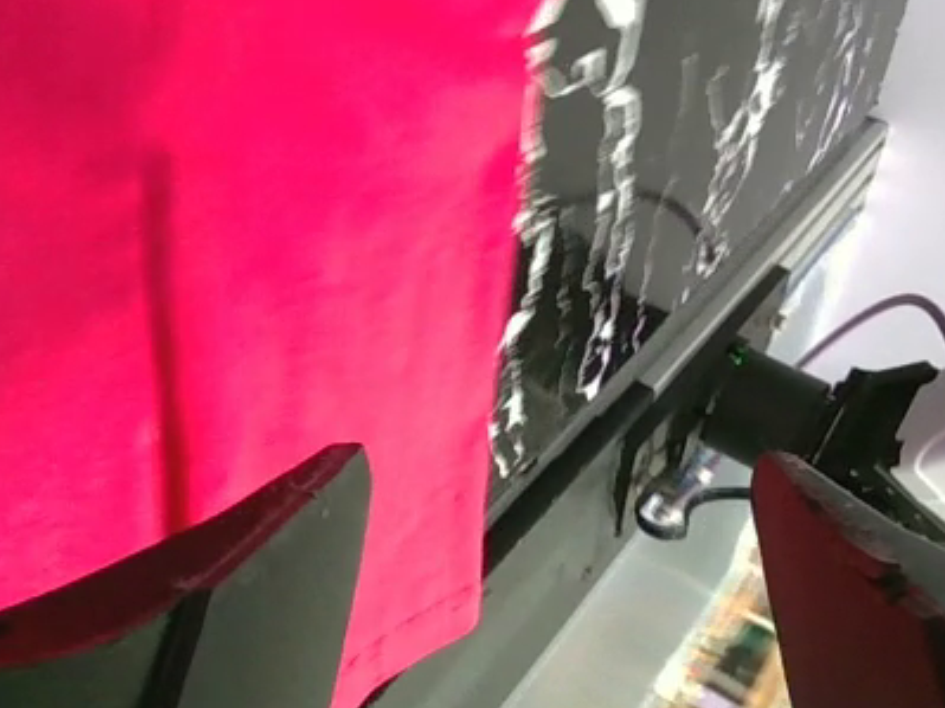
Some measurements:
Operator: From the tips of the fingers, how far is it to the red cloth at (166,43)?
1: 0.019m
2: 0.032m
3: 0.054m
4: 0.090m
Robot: 4
